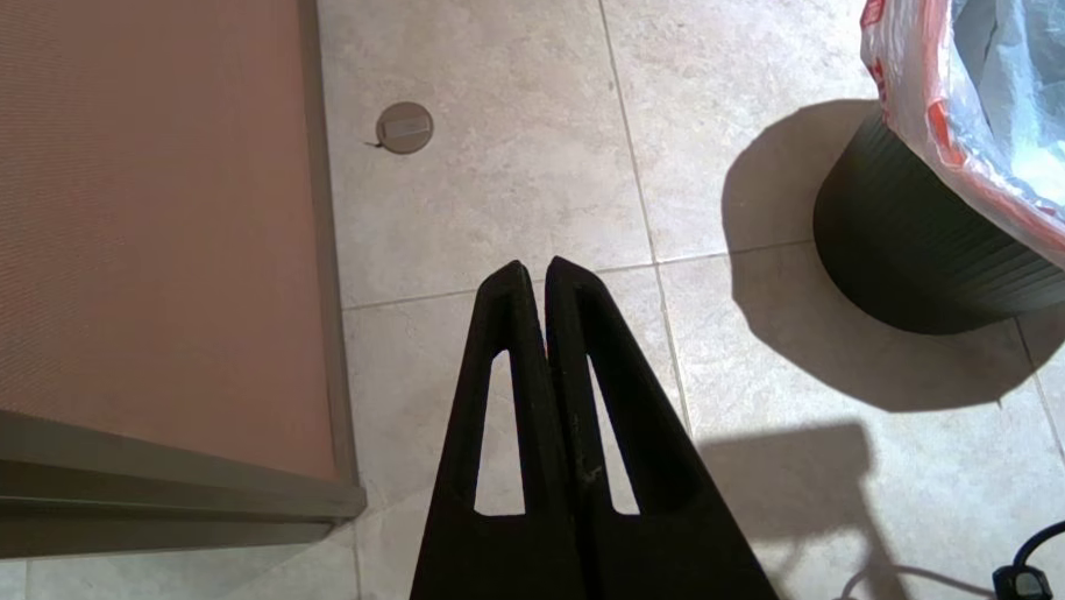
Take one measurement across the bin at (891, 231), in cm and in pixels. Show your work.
Physical size ≈ 18.1 cm
Opposite edges: (826, 177), (999, 321)
Size in pixels = √((999 − 826)² + (321 − 177)²) = 225 px
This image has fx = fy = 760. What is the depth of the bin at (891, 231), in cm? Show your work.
Distance from the camera = focal length × physical size ÷ size in pixels = 760 × 18.1 ÷ 225 = 61.1 cm
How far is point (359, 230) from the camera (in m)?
0.750
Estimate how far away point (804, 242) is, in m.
0.717
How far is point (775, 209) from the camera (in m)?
0.729
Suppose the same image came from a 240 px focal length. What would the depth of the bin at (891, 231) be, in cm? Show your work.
Distance from the camera = focal length × physical size ÷ size in pixels = 240 × 18.1 ÷ 225 = 19.3 cm
